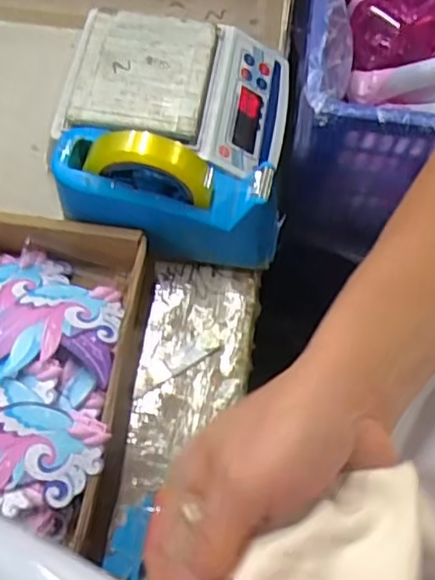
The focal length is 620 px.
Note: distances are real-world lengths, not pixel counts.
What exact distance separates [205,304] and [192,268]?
3.9 centimetres

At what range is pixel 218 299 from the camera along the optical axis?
588 mm

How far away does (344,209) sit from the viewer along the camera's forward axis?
2.429 feet

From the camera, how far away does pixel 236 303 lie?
0.588 metres

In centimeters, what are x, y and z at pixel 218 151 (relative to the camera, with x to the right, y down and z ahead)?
(0.1, -13.4, 59.7)

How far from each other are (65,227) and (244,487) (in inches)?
14.99

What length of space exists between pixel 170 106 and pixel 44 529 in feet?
1.266

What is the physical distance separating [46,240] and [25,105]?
19.7 centimetres

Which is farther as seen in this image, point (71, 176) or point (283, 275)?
point (283, 275)

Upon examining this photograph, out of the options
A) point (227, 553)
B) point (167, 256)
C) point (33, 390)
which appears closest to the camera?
point (227, 553)

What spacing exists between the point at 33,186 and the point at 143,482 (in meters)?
0.328

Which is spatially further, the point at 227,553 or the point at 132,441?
the point at 132,441

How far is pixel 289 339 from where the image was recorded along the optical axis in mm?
1041

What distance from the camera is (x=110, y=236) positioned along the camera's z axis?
559mm

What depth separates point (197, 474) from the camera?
0.258m

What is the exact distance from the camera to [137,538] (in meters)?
0.504

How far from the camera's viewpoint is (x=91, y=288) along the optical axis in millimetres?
576

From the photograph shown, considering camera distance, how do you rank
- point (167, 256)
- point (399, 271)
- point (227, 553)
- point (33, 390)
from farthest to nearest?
point (167, 256), point (33, 390), point (399, 271), point (227, 553)

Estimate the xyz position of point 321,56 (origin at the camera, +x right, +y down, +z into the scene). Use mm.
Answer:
(99, -224, 594)

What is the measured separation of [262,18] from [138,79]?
0.217 metres

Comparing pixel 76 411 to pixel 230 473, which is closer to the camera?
pixel 230 473

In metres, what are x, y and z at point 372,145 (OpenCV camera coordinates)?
(0.153, -0.144, 0.618)

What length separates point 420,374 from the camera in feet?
0.931
